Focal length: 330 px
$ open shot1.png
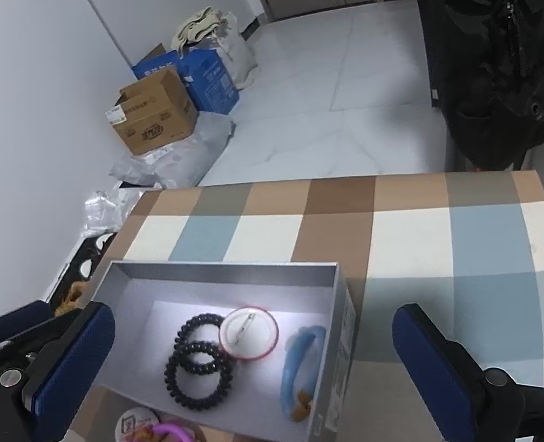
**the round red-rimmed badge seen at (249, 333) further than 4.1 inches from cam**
yes

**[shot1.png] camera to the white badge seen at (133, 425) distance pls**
7.9 inches

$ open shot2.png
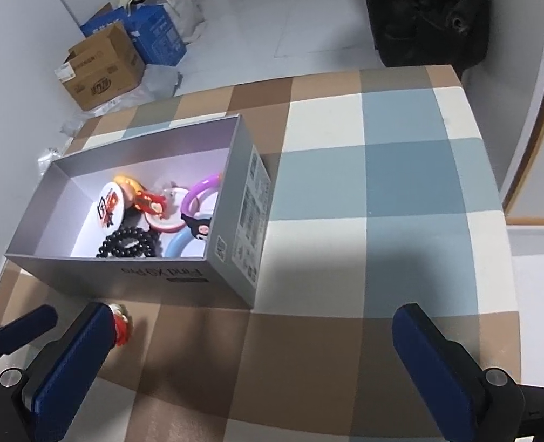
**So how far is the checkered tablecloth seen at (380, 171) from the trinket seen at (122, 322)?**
7.9 inches

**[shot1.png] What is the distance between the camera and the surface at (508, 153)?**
13.9 inches

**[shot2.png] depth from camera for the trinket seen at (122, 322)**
7.7 inches

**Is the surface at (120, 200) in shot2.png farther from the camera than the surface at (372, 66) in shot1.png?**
no

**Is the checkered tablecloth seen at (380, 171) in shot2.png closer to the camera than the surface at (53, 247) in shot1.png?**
yes

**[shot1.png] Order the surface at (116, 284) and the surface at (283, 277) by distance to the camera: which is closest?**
the surface at (283, 277)

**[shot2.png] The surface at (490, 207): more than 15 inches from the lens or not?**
no

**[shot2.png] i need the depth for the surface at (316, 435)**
5.5 inches

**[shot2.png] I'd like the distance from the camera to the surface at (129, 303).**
8.4 inches

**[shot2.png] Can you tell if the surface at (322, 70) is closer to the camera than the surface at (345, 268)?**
no

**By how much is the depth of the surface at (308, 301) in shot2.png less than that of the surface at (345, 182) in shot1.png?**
4.8 inches

